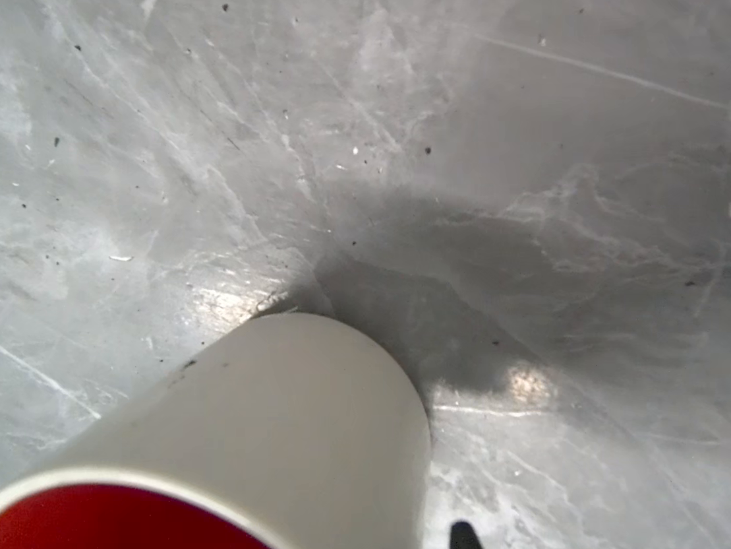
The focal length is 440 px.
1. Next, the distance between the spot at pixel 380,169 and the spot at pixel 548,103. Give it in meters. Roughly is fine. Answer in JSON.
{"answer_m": 0.05}
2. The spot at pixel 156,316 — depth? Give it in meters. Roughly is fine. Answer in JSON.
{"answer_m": 0.16}
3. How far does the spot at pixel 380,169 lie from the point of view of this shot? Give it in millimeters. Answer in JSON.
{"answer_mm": 132}
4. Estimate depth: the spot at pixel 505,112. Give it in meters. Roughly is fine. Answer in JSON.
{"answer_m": 0.12}
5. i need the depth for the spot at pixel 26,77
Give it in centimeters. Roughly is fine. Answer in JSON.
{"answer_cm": 15}
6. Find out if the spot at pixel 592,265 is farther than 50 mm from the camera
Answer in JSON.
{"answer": true}
